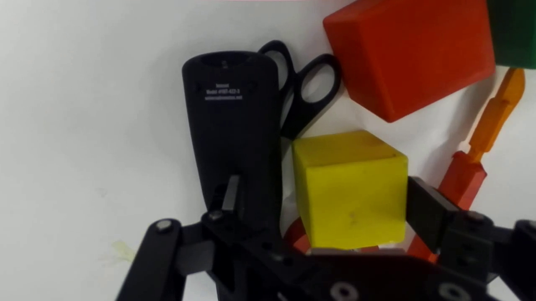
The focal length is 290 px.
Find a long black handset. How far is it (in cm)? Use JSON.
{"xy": [229, 77], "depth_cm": 13.7}
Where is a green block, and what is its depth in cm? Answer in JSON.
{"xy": [512, 13], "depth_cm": 12.4}
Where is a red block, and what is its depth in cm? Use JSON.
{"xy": [412, 46], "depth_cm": 11.7}
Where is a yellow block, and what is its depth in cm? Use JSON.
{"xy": [350, 168], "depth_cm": 13.7}
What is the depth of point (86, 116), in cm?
16.8
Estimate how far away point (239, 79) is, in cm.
13.7
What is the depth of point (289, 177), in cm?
19.2
